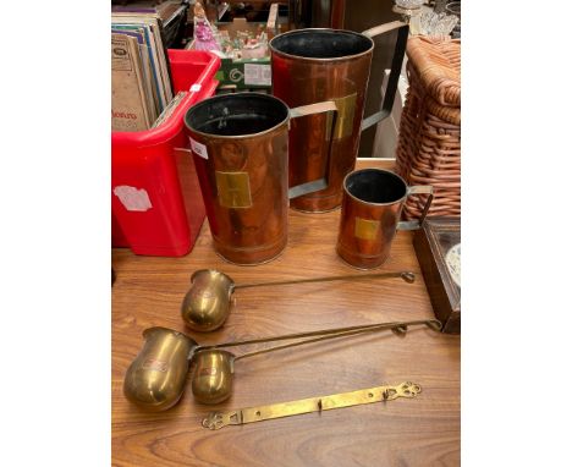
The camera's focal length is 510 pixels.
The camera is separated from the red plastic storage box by 655 mm.
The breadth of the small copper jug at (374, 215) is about 113 mm.
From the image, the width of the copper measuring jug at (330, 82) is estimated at 173 mm.
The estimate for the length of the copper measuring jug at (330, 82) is 263 mm.
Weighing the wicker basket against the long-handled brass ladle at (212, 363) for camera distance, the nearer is the long-handled brass ladle.
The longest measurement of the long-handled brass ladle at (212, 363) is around 360 mm.
